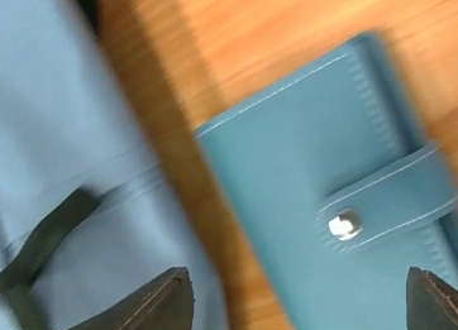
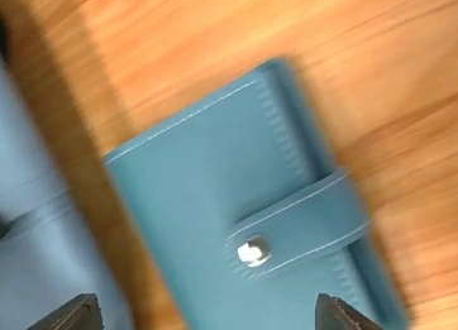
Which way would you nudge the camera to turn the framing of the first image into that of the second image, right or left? Right.
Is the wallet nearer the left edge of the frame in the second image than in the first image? Yes.
